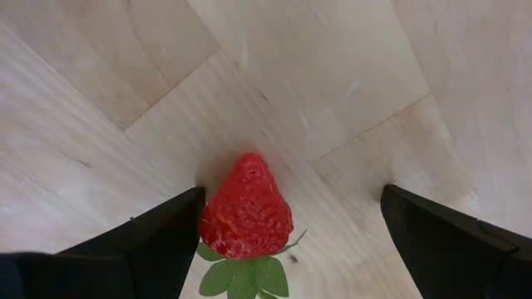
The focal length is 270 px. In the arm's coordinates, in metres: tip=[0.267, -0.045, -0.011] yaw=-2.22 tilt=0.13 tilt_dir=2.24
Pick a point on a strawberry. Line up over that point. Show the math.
Strawberry: at (246, 211)
Going straight down, the gripper lands at: (292, 196)
Gap right in the picture ≈ -0.016 m
Gap up in the picture ≈ 0.009 m, after correcting for the viewing angle (in raw pixels, the point is below the landing spot)
Picture right, in the arm's axes = (cos(yaw), sin(yaw)) = (cos(-2.22), sin(-2.22)) = (-0.605, -0.797)
Picture up, in the arm's axes = (-sin(yaw), cos(yaw)) = (0.797, -0.605)
Move = gap right · picture right + gap up · picture up = -0.016 · (-0.605, -0.797) + 0.009 · (0.797, -0.605) = (0.017, 0.007) m
Target = tip + move = (0.267, -0.045) + (0.017, 0.007) = (0.284, -0.038) m
Distance to move = √(0.017² + 0.007²) = 0.018 m
Lined up to begin with (within 0.02 m)? 0.018 < 0.02, so yes
